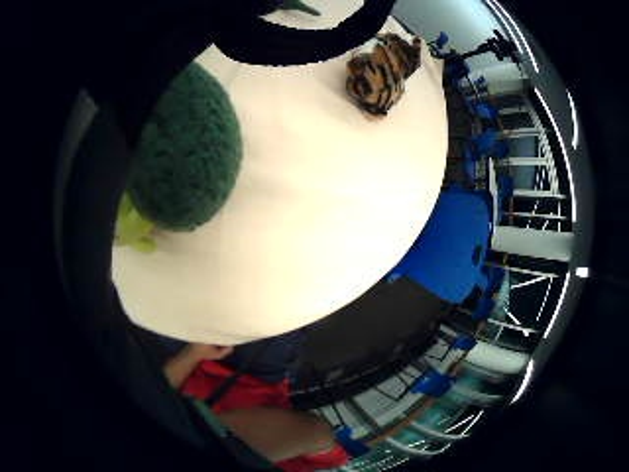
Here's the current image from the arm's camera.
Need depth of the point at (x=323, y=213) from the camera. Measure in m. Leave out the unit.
0.171
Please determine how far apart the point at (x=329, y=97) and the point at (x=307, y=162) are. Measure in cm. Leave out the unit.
10.1
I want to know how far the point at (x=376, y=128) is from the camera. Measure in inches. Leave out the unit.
7.3
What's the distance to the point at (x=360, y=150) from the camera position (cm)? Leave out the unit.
18.0
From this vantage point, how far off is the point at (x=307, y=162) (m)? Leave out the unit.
0.157
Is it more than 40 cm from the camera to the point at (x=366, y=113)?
Nope.
